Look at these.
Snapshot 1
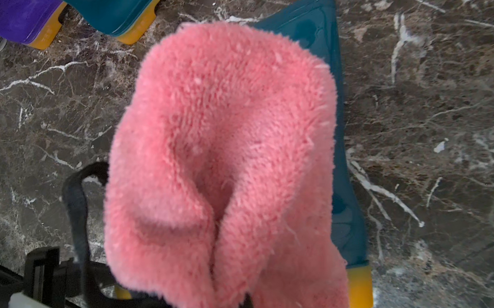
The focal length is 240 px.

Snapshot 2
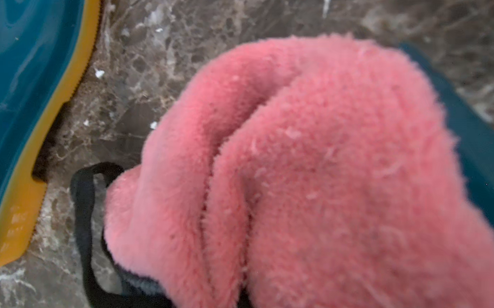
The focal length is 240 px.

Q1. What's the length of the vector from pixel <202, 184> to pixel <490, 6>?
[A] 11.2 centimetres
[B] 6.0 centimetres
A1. A

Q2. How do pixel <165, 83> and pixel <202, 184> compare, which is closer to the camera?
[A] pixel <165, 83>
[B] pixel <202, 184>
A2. B

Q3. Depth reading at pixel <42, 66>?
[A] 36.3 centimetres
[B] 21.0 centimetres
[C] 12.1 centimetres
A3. C

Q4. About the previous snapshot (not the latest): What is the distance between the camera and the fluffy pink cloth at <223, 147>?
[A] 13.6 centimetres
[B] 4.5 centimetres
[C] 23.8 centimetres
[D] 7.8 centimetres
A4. D

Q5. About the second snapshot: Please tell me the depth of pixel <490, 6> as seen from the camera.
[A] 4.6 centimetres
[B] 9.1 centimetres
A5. B

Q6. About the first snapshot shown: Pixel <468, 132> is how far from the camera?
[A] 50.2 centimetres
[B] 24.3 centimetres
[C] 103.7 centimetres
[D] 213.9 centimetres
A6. B

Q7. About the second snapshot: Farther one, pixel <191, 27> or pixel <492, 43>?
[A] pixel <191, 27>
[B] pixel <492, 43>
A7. A

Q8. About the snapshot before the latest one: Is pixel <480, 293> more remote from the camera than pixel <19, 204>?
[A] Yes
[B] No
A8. B

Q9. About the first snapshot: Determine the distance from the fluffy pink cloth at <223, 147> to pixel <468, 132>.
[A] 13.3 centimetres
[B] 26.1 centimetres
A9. B

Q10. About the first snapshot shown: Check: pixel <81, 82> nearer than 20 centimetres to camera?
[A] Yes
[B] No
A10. B

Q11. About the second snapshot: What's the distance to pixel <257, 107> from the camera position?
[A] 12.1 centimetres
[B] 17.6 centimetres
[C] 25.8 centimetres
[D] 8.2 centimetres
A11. D

